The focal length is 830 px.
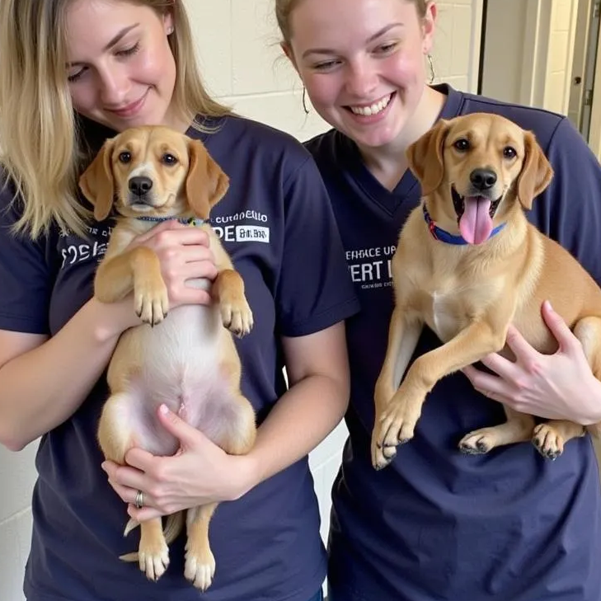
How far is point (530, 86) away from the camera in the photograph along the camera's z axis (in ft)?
13.9

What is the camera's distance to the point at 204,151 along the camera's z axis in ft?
4.04

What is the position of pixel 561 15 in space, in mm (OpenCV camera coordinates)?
(1362, -1486, 4323)

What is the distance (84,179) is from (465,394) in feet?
2.24

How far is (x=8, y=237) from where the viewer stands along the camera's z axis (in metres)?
1.22

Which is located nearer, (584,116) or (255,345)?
(255,345)

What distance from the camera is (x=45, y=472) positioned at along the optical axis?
1.29 m

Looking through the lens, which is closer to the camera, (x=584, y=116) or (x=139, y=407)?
(x=139, y=407)

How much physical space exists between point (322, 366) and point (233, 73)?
4.15ft

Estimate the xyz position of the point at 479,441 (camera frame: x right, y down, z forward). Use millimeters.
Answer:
(274, 216, 1266)

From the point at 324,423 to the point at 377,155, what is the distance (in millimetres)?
475

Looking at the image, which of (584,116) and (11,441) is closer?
(11,441)

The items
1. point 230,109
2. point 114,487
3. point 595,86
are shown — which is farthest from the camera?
point 595,86

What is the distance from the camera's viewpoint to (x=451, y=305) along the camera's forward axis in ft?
4.42

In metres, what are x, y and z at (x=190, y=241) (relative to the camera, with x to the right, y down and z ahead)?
(-0.16, -0.09, 1.20)

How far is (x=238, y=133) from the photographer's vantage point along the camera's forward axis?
1.33m

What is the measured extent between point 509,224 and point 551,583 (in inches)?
22.1

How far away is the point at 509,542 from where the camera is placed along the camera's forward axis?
1.26 m

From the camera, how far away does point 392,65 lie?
1279mm

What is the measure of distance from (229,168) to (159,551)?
22.8 inches

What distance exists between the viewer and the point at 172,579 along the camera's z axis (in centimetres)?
119

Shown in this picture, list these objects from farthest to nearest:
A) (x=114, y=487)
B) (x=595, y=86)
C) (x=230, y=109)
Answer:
(x=595, y=86) > (x=230, y=109) > (x=114, y=487)

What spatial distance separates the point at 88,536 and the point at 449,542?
546 millimetres
